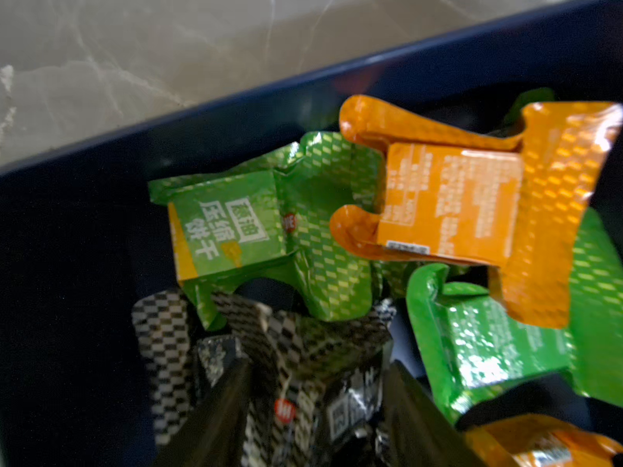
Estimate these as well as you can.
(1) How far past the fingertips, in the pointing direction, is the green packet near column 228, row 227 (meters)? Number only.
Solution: 0.022
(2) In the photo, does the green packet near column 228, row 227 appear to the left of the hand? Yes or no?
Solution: yes
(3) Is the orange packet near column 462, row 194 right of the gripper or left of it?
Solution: right
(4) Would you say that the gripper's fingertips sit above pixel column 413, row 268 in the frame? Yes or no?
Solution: no
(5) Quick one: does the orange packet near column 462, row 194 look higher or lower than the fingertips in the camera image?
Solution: higher
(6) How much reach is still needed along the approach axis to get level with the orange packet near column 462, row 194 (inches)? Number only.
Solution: 0.6
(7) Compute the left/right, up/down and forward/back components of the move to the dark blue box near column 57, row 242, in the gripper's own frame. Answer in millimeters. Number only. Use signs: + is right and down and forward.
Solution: (-84, -45, 13)
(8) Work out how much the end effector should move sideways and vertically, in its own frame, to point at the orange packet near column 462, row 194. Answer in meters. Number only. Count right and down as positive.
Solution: (0.047, -0.060)
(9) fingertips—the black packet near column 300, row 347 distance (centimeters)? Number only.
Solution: 2.2
